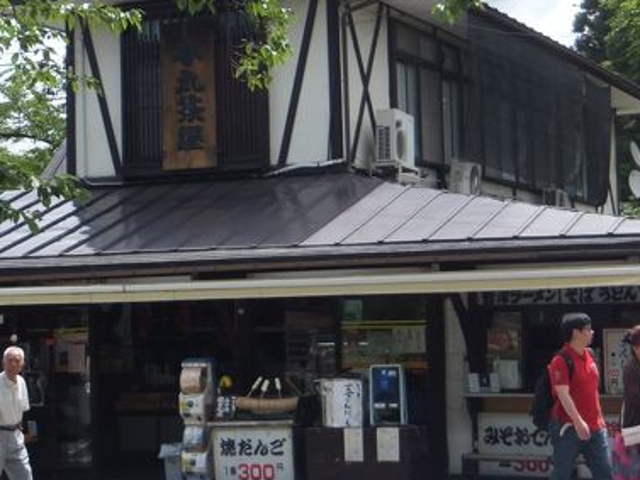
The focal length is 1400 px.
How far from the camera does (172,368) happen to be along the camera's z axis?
18546 millimetres

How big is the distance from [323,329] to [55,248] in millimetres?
3486

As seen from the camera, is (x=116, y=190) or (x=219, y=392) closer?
(x=219, y=392)

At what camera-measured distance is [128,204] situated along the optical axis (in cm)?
1822

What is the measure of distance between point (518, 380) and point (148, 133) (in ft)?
20.6

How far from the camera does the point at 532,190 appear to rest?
23.7m

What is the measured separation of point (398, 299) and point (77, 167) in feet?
18.1

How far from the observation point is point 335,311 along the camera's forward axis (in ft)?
55.6

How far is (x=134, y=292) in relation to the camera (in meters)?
15.5

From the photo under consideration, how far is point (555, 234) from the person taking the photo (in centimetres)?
1440

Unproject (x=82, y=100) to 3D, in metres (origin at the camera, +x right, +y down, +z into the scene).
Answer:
(-3.35, -1.96, 19.61)

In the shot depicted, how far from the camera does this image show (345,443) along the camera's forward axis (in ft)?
48.2

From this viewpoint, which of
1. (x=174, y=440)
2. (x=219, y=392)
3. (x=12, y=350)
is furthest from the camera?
(x=174, y=440)

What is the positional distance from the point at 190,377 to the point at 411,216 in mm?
3058

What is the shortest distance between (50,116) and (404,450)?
23269 millimetres

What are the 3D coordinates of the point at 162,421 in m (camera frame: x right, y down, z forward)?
(-2.08, 2.39, 18.48)

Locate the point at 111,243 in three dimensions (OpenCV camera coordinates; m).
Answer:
(-2.45, 0.04, 16.42)

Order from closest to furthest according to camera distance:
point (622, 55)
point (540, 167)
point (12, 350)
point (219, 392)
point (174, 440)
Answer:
point (12, 350)
point (219, 392)
point (174, 440)
point (540, 167)
point (622, 55)

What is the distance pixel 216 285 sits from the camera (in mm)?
15165

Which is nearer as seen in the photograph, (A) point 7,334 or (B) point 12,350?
(B) point 12,350

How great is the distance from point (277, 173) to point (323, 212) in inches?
72.1

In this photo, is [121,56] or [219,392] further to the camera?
[121,56]

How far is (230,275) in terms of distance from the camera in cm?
1579
